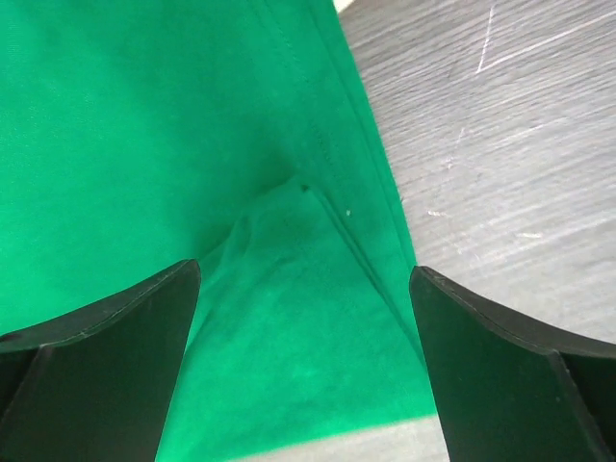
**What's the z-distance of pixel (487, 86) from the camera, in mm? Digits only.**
173

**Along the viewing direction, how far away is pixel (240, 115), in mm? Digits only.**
183

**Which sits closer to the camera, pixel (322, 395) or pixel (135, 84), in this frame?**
pixel (135, 84)

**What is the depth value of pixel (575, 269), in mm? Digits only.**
190

